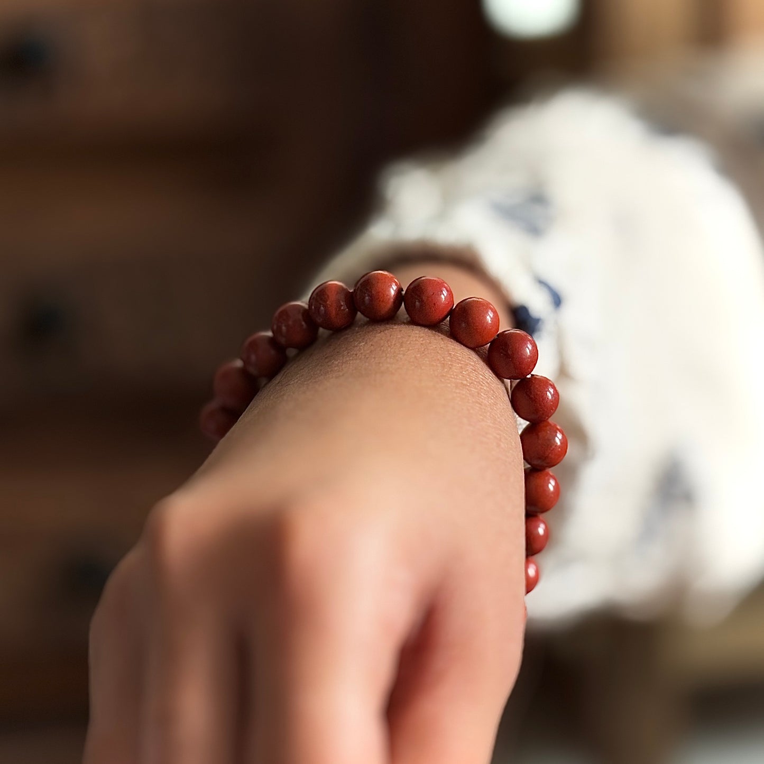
Of the spot at pixel 426,493 and the beaded bracelet at 420,313, the one sitting further away is the beaded bracelet at 420,313.
How much farther the spot at pixel 602,586 is than the spot at pixel 394,313 from the camera: 6.2 centimetres.
The 3D distance between the spot at pixel 602,586 and the red jasper bead at 473,322 comes to 8.9 centimetres.
The actual distance between the spot at pixel 426,493 and the beaded bracelet at 420,313 is close to 4.8 centimetres.
The range from the camera to the red jasper bead at 473,322 is 21.8 centimetres.
The camera sees the spot at pixel 333,532 at a depth of 17.1 centimetres.
